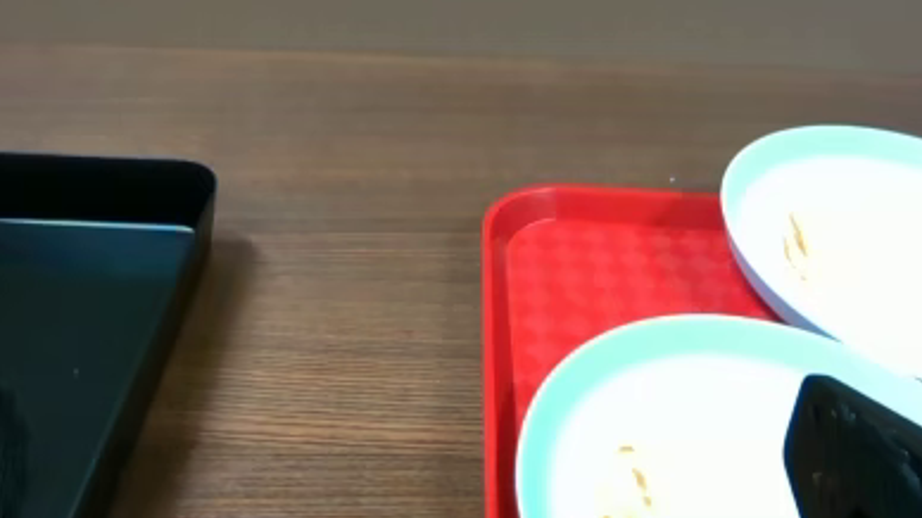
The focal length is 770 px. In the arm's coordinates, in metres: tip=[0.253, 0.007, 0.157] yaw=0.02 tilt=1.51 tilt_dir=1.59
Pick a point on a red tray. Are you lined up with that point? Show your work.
Red tray: at (607, 255)
Where the gripper would land if it went straight down: below the image
Error right in the image ≈ 0.110 m
Error up in the image ≈ 0.253 m
Image right, in the arm's axes = (cos(yaw), sin(yaw)) = (cos(0.02), sin(0.02)) = (1.000, 0.020)
Image up, in the arm's axes = (-sin(yaw), cos(yaw)) = (-0.020, 1.000)
Move = error right · image right + error up · image up = 0.110 · (1.000, 0.020) + 0.253 · (-0.020, 1.000) = (0.105, 0.255) m
New position = tip + move = (0.253, 0.007) + (0.105, 0.255) = (0.358, 0.262) m
Distance to move = √(0.105² + 0.255²) = 0.276 m
Lined up (within 0.02 m)? 0.276 ≥ 0.02, so no
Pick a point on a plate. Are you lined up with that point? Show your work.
Plate: at (908, 250)
Where the gripper would land if it went straight down: below the image
Error right in the image ≈ 0.268 m
Error up in the image ≈ 0.256 m
Image right, in the arm's axes = (cos(yaw), sin(yaw)) = (cos(0.02), sin(0.02)) = (1.000, 0.020)
Image up, in the arm's axes = (-sin(yaw), cos(yaw)) = (-0.020, 1.000)
Move = error right · image right + error up · image up = 0.268 · (1.000, 0.020) + 0.256 · (-0.020, 1.000) = (0.263, 0.261) m
New position = tip + move = (0.253, 0.007) + (0.263, 0.261) = (0.516, 0.268) m
Distance to move = √(0.263² + 0.261²) = 0.371 m
Lined up (within 0.02 m)? 0.371 ≥ 0.02, so no
